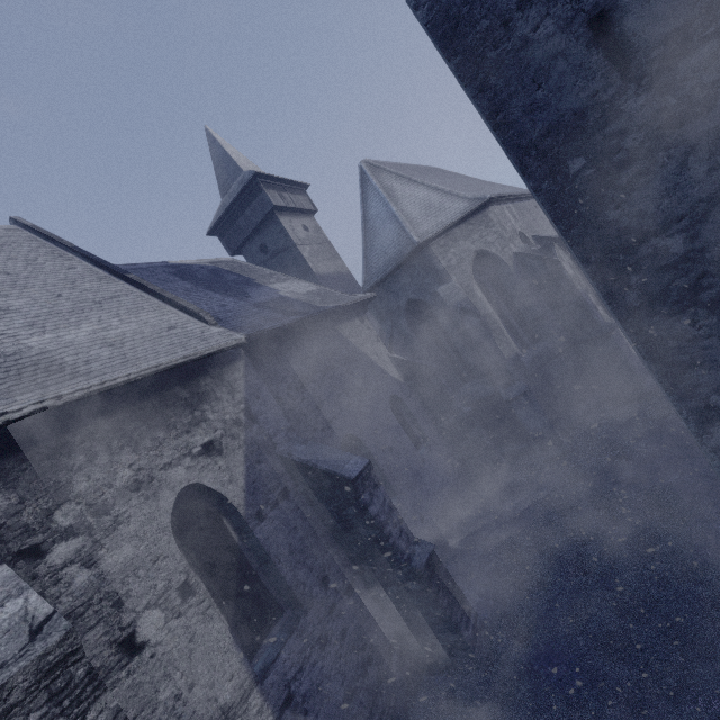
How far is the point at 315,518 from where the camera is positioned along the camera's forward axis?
6.66 meters

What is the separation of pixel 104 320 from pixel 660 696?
9579 mm

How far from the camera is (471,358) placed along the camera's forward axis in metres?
11.9

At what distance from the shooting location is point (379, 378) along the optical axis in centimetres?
1127

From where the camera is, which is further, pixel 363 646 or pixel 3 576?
pixel 363 646

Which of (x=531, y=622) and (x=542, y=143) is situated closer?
(x=542, y=143)

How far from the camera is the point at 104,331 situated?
6133mm

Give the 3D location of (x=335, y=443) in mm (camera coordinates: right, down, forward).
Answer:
(-571, 1979, 8500)

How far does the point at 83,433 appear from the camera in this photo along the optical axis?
4.72 metres

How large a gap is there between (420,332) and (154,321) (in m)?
8.49

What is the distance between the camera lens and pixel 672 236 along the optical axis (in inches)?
168

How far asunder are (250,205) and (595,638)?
18.6m

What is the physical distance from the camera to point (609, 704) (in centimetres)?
437

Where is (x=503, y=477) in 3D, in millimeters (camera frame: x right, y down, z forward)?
(4557, 3735, 11438)

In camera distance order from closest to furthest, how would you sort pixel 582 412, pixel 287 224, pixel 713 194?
pixel 713 194 < pixel 582 412 < pixel 287 224

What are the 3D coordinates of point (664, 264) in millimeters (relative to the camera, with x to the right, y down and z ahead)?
(3698, -1155, 4375)

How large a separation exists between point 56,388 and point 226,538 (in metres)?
3.22

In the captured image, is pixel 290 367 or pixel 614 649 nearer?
pixel 614 649

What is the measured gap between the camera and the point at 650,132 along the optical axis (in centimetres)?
412

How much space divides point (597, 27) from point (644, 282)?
9.75ft

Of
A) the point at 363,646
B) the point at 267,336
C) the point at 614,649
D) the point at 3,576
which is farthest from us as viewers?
the point at 267,336

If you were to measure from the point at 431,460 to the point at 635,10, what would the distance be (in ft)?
33.0

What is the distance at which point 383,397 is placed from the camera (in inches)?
429
